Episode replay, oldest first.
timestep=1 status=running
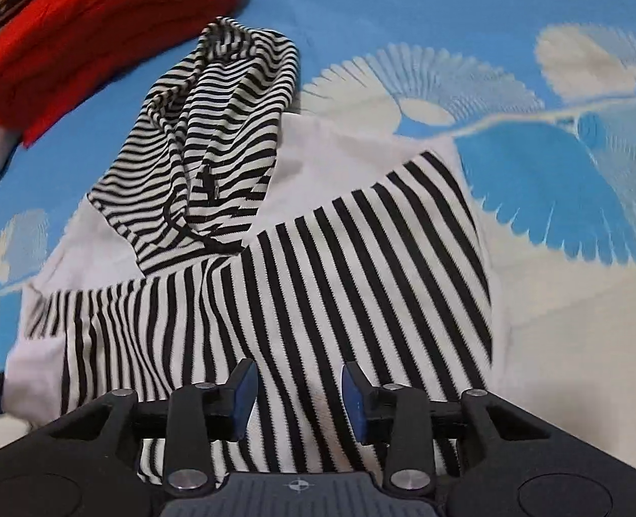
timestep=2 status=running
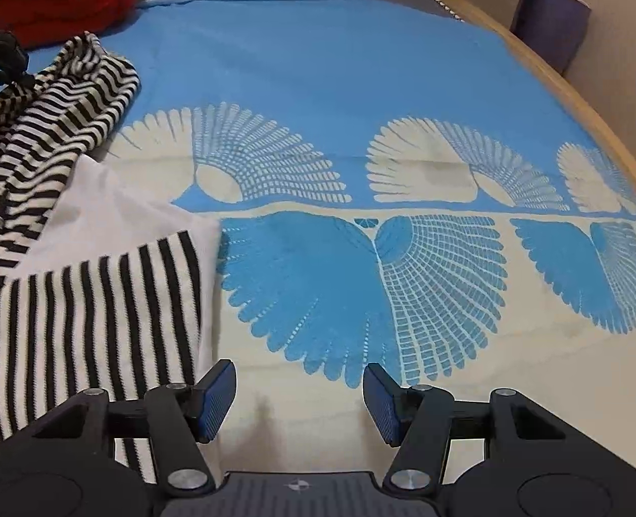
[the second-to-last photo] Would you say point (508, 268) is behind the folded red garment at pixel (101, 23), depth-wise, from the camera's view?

No.

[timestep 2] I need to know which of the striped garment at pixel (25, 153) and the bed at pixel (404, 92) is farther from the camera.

The bed.

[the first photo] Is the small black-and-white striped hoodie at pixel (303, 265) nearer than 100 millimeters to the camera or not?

No.

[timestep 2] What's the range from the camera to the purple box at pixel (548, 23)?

782 millimeters.

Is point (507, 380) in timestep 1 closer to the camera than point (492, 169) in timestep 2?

Yes.

